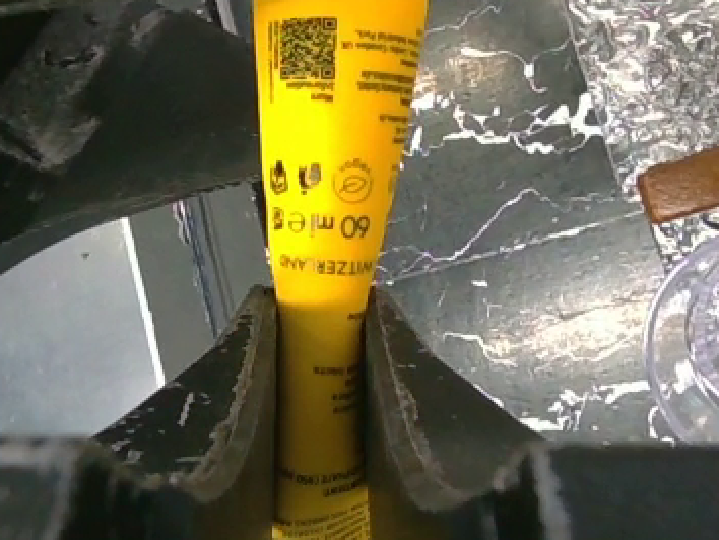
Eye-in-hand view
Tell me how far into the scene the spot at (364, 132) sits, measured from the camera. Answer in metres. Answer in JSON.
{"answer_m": 0.120}
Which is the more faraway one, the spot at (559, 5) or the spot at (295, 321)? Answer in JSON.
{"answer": "spot at (559, 5)"}
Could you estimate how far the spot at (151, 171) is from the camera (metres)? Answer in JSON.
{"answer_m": 0.172}
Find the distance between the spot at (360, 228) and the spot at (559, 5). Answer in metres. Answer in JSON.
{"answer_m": 0.291}
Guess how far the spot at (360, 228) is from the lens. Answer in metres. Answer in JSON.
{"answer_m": 0.124}
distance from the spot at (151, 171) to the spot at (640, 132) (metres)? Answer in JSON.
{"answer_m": 0.191}
